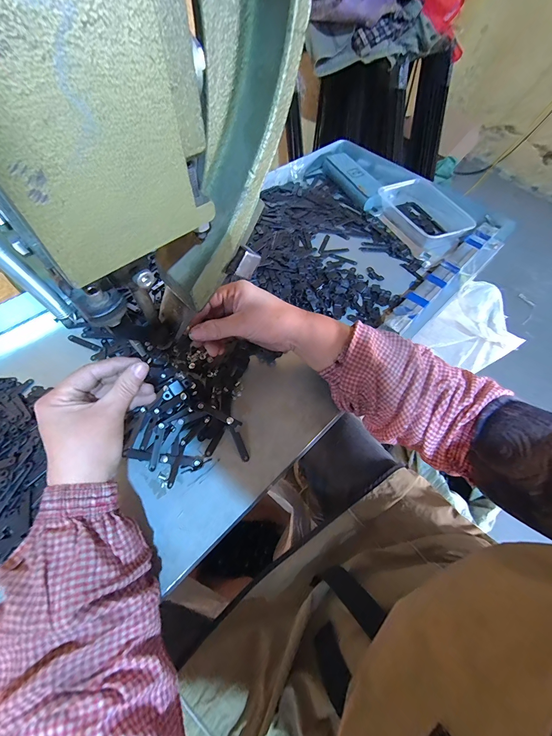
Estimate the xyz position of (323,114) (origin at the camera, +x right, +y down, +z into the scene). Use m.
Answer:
(0.215, -1.155, 1.384)

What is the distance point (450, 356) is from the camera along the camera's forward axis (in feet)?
3.93

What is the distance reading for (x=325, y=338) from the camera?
1.083ft

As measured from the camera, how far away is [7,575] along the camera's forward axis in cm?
21.3

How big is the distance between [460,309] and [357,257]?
69.0 centimetres

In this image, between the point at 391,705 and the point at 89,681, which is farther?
the point at 391,705

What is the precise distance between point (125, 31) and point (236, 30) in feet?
0.26

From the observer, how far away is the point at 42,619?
19.2 centimetres

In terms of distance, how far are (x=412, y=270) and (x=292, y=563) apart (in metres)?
0.53

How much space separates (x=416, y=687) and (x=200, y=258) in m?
0.34

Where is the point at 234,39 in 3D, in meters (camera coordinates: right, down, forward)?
(-0.022, -0.173, 0.160)

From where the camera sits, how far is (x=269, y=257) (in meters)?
0.49

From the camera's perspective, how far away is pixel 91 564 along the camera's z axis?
0.21 meters

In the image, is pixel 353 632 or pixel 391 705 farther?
pixel 353 632

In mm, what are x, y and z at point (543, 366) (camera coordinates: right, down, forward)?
(1437, -7, 1627)

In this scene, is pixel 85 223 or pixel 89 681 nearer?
pixel 85 223

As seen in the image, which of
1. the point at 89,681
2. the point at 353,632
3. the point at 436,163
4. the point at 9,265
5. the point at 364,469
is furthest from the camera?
the point at 436,163

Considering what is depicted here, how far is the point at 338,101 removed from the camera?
1.28 metres

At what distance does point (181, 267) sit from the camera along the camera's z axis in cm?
23.5

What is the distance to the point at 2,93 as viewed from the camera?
9.9 cm

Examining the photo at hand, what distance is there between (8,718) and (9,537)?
0.15m

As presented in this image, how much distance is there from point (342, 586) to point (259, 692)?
0.521 ft

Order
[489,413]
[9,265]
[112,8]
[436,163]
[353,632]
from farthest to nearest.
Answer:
[436,163]
[353,632]
[489,413]
[9,265]
[112,8]
